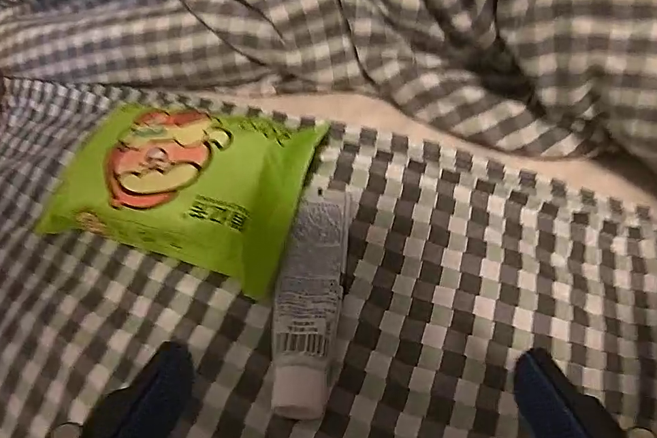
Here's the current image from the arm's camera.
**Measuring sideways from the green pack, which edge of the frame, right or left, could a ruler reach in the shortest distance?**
left

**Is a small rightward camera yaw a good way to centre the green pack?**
no

